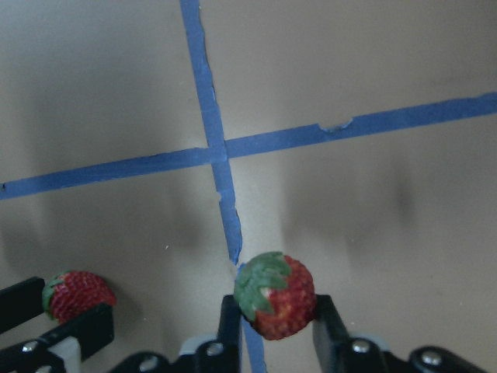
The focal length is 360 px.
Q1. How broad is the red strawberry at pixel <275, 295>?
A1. 3.0 centimeters

